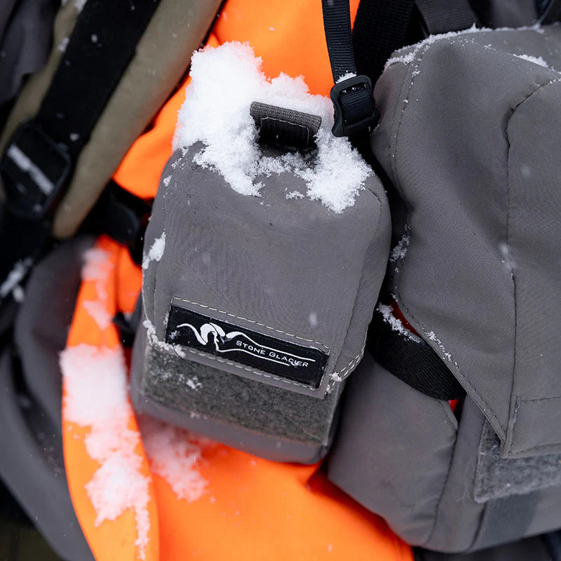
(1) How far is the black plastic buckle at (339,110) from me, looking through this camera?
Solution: 355 mm.
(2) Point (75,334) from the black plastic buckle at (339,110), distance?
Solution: 202 mm.
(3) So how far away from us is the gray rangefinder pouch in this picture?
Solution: 350 mm.
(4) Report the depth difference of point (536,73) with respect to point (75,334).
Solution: -103 mm.
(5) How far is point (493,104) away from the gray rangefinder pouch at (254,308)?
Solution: 137 mm.
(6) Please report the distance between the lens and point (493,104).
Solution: 340 mm.
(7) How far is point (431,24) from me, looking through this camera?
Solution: 377 mm.
